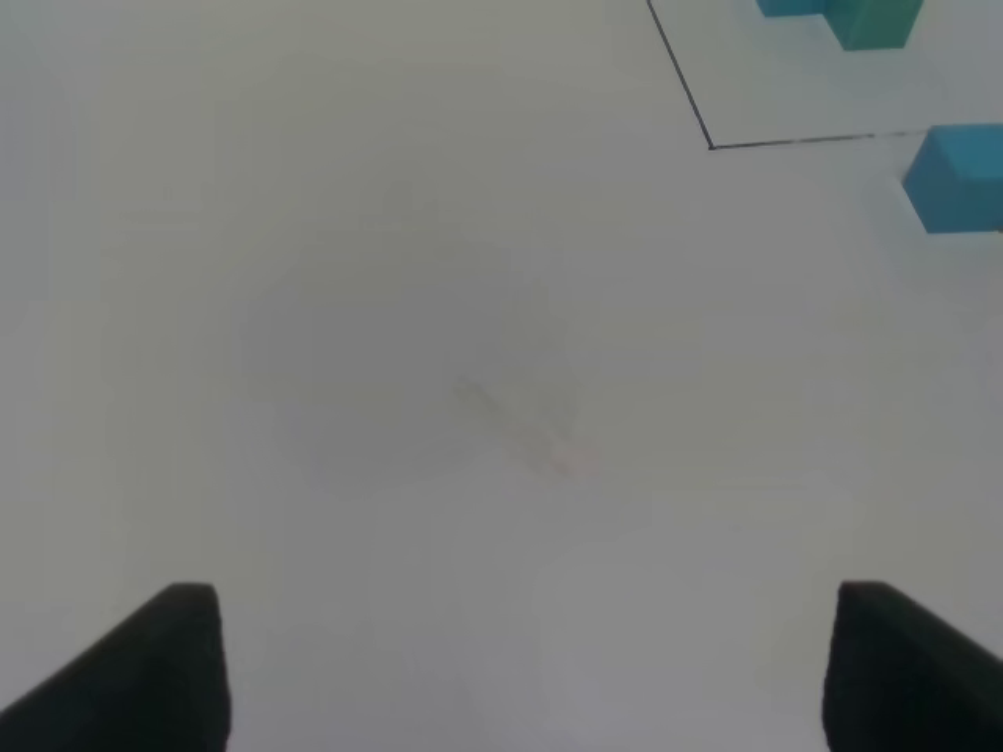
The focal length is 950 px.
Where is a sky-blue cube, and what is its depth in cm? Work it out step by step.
Pixel: (956, 177)
Edges: (952, 126), (952, 232)
Span in the image = 232 − 126 = 106 px
Actual span ≈ 5.5 cm
Depth = focal length × actual span / span in the image = 950 × 5.5 / 106 = 49.3 cm
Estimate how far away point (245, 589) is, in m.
0.356
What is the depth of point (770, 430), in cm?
42.4
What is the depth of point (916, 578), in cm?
38.6
